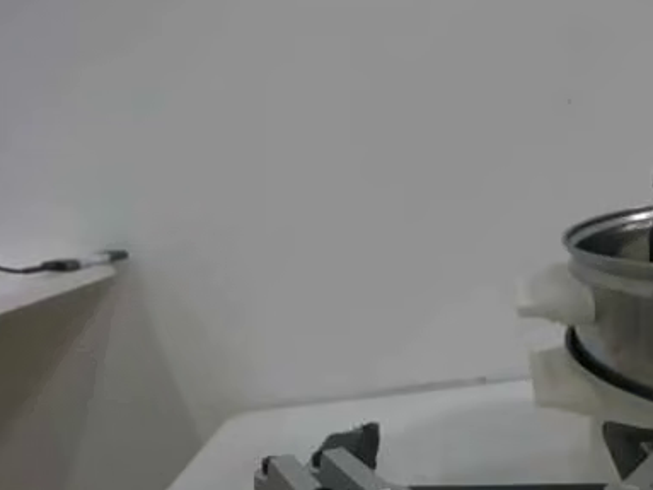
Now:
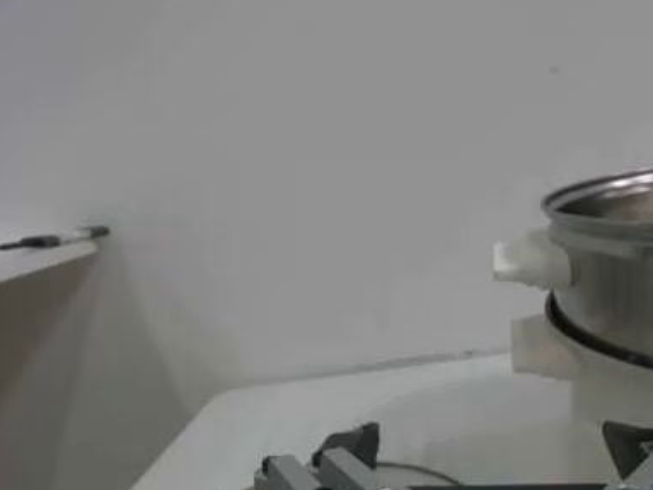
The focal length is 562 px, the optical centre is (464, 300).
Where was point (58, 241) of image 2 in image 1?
[79, 265]
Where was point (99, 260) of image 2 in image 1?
[117, 282]
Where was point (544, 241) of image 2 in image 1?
[566, 276]
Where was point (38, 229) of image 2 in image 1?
[57, 252]
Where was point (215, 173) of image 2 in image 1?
[234, 199]
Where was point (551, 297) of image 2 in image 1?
[572, 332]
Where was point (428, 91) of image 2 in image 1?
[445, 122]
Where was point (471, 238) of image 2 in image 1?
[485, 265]
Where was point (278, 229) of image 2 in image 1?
[295, 255]
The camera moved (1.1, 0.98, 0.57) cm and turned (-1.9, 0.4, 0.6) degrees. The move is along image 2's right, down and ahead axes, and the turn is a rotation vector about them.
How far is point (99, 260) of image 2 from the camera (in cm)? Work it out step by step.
Same point in image 1: (117, 282)
Lens distortion: small
Without the rotation = (117, 282) rotated by (1.9, -0.4, -0.6) degrees = (111, 267)
Parallax in x = 111 - 99 = 12 px
Pixels from centre = 111 - 464 = -353 px
Depth = (focal length * move right - pixels from centre * move ahead) / parallax = (562 * 1.1 - (-353) * 0.57) / 12 = (618.2 - (-201.21)) / 12 = 819.41 / 12 = 68.3 cm
